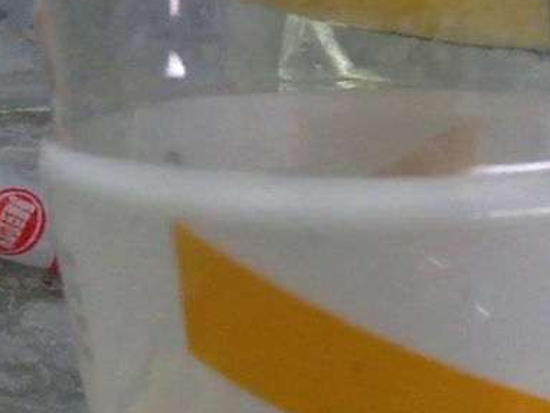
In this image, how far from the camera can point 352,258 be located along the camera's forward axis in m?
0.04

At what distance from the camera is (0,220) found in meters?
0.37

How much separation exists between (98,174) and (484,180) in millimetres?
34

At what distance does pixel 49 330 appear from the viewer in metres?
0.38

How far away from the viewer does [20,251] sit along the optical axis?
37.6 centimetres

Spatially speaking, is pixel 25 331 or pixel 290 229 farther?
pixel 25 331

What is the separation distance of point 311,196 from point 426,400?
0.02 metres

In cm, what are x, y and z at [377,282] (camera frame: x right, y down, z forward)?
(0.8, 0.6, 4.4)

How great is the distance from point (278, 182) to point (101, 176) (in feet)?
0.06

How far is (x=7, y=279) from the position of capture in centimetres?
38.8

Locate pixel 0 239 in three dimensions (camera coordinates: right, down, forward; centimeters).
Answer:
(-16.9, 2.1, 36.9)

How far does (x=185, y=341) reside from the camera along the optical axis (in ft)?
0.16

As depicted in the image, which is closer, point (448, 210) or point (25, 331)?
point (448, 210)

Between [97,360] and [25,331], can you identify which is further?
[25,331]

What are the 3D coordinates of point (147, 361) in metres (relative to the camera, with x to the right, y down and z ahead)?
(-0.011, 0.014, 0.052)

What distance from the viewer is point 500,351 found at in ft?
0.15

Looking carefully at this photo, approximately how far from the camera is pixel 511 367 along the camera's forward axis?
0.04 meters

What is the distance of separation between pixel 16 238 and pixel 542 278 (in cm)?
37.3

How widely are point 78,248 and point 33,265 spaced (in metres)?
0.36

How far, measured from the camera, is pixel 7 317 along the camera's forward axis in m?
0.37
